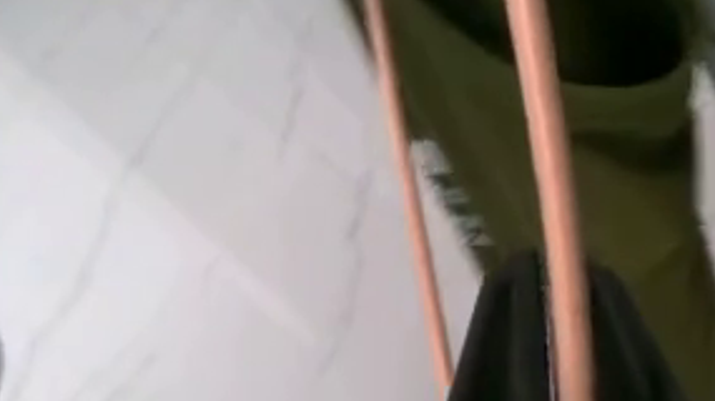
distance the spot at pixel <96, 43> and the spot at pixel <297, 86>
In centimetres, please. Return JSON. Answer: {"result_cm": 91.9}
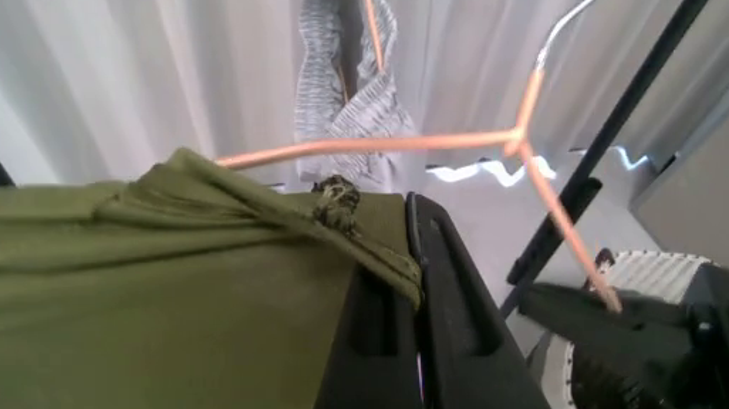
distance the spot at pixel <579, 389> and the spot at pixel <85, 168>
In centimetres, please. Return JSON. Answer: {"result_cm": 145.9}
